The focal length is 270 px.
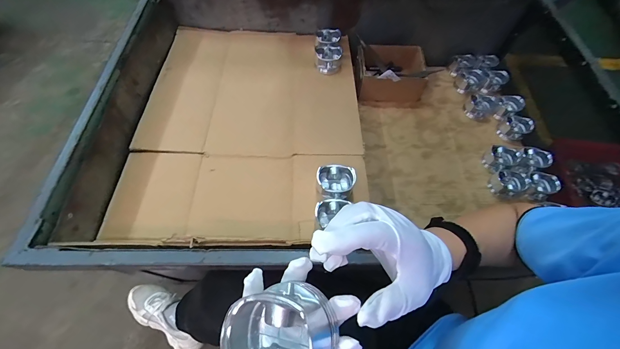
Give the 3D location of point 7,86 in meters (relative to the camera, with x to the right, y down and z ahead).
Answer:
(-1.420, -0.412, 1.262)

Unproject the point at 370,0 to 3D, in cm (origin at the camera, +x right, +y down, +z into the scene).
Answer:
(16.6, -47.8, 73.7)

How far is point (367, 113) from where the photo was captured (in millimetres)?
801

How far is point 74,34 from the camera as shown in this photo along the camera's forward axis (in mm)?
1573

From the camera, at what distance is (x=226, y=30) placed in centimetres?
82.6

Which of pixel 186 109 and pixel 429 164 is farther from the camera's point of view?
pixel 429 164

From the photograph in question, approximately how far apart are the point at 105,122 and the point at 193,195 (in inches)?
8.58

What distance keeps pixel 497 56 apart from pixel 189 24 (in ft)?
3.264

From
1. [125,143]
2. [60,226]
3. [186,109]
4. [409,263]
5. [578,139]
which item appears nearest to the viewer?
[409,263]

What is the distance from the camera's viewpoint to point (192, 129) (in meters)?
0.627

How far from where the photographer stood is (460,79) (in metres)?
0.836

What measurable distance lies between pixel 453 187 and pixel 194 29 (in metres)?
0.870

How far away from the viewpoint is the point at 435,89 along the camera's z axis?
0.858 metres

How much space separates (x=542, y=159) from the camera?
2.350 feet

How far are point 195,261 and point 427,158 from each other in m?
0.631

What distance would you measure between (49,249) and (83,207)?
10.5cm

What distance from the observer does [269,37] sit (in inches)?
31.42

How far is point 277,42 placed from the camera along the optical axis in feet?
2.592

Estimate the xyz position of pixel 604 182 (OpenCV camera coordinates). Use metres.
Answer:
(1.277, 0.035, 1.165)

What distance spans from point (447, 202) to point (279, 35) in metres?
0.675

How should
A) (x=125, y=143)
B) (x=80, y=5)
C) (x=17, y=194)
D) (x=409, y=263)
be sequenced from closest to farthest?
(x=409, y=263) → (x=125, y=143) → (x=17, y=194) → (x=80, y=5)

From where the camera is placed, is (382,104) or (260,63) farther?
(382,104)

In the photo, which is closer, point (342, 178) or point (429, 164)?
point (342, 178)
